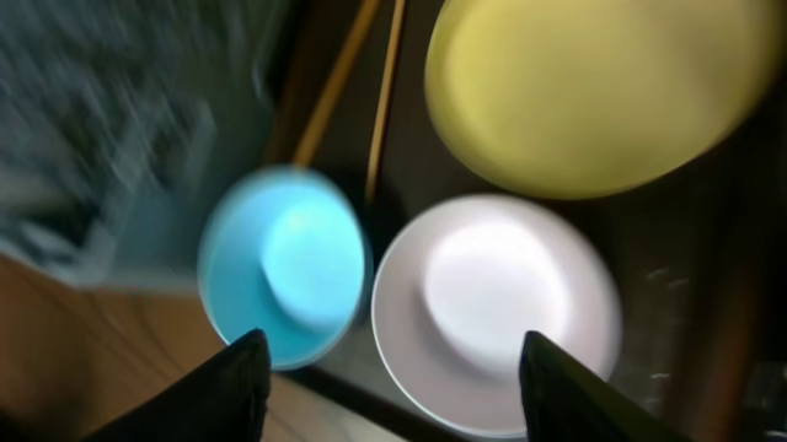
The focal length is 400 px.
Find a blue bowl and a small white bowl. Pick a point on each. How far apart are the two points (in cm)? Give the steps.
Blue bowl: at (285, 262), depth: about 30.3 cm
Small white bowl: at (493, 271), depth: about 25.0 cm
Offset across the image: about 14.4 cm
Depth offset = 30.3 - 25.0 = 5.3 cm
Distance = sqrt(offset across the image^2 + depth offset^2) = sqrt(14.4^2 + 5.3^2) = 15.3 cm
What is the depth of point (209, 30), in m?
0.27
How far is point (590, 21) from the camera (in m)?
0.26
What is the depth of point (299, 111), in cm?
32.9
